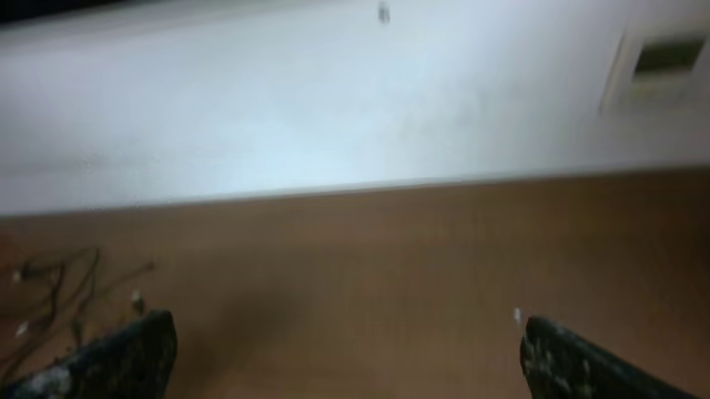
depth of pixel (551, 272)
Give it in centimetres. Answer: 54.7 centimetres
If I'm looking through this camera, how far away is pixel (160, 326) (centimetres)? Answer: 8.7 centimetres
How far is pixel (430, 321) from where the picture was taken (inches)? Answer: 20.4 inches
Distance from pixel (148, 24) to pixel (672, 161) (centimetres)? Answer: 94.4 centimetres
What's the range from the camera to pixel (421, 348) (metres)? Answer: 0.493 metres
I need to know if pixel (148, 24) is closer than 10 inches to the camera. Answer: no
